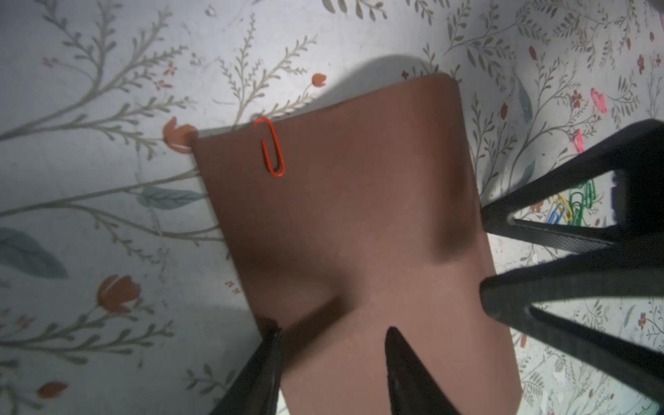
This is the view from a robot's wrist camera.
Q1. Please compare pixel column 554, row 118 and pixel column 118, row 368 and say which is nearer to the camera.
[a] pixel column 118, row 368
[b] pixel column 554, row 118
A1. a

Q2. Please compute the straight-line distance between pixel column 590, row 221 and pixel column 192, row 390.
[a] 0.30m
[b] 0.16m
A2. a

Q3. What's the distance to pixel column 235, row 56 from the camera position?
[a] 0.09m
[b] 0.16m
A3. a

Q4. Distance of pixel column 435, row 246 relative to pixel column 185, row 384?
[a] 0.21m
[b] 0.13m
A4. b

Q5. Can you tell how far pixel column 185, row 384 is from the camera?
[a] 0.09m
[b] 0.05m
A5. a

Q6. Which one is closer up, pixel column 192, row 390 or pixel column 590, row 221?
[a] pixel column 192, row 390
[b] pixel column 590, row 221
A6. a

